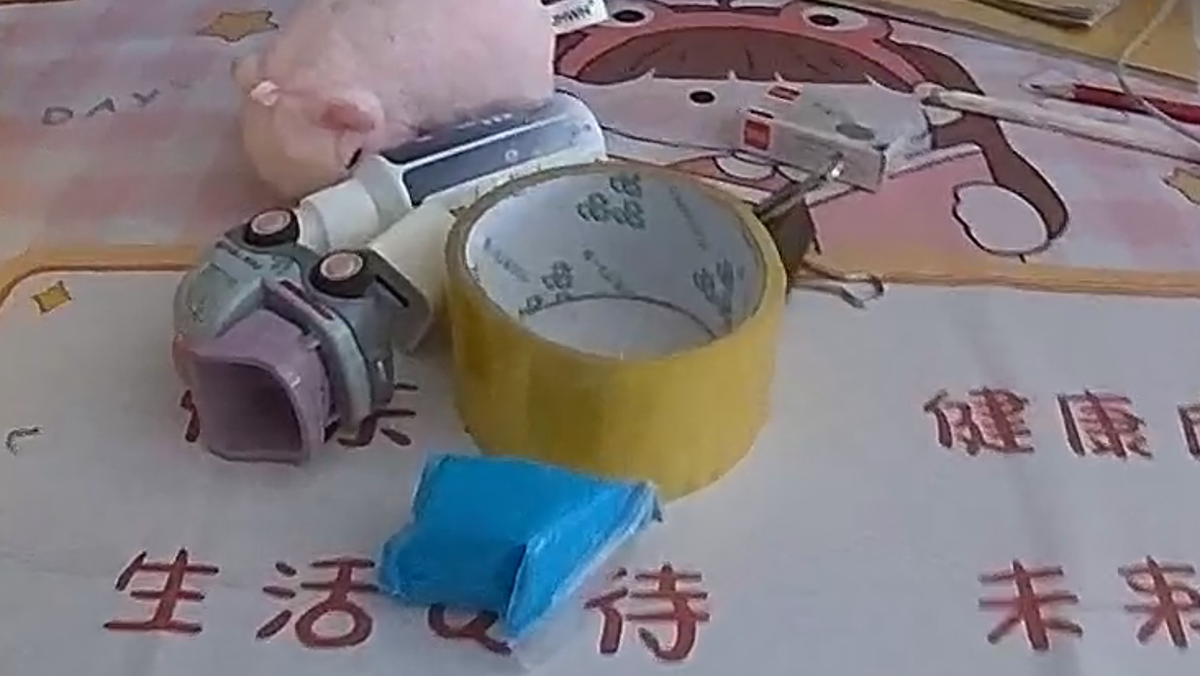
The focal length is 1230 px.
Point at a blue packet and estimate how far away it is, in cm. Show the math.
Location: (513, 542)
Edges: (411, 500), (595, 572)
Size in the image = sqrt((595 - 411)^2 + (572 - 500)^2) = 198 px
Physical size: about 4.2 cm
Depth = focal length * physical size / size in the image = 1230 * 4.2 / 198 = 26.1 cm
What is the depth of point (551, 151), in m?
0.369
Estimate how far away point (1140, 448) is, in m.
0.304
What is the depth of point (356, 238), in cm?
34.6
